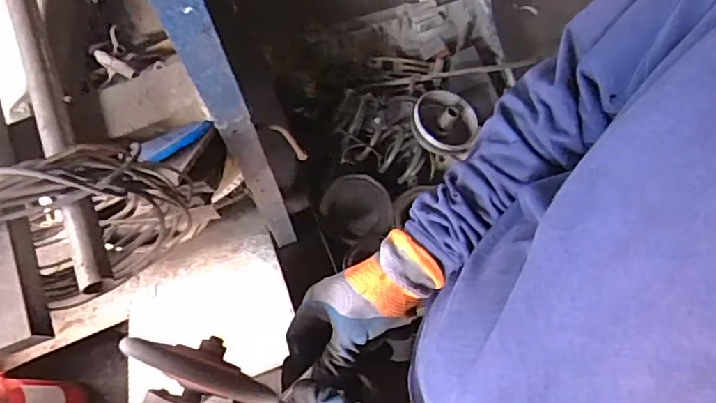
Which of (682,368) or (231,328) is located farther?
(231,328)

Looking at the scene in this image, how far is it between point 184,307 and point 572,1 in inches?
63.71

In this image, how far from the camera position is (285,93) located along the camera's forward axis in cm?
160.4

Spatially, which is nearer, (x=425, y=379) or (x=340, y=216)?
(x=425, y=379)

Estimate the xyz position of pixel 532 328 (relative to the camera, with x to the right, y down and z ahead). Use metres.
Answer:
(0.108, 0.078, 0.340)

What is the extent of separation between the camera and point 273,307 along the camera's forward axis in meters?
1.309

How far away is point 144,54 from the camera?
118.0cm

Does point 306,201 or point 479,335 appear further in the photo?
point 306,201

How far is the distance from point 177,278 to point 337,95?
693 mm

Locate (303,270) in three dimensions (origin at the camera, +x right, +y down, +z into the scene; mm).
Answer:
(-169, 212, 1698)

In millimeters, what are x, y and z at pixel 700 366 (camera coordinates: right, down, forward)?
(154, 74, 247)

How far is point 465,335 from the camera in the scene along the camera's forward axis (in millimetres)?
401

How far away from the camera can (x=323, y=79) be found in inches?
63.21

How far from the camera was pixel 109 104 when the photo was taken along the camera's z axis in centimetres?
75.6

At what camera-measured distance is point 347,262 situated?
4.942 feet

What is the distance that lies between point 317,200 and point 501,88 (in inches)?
25.99

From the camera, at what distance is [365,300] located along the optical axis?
474mm

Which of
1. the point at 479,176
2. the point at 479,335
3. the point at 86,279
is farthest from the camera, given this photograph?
the point at 86,279

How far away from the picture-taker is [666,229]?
270 millimetres

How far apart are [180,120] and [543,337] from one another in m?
0.577

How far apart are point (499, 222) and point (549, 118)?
3.88 inches

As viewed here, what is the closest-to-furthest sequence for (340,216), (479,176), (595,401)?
1. (595,401)
2. (479,176)
3. (340,216)

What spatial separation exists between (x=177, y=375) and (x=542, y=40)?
1.679m
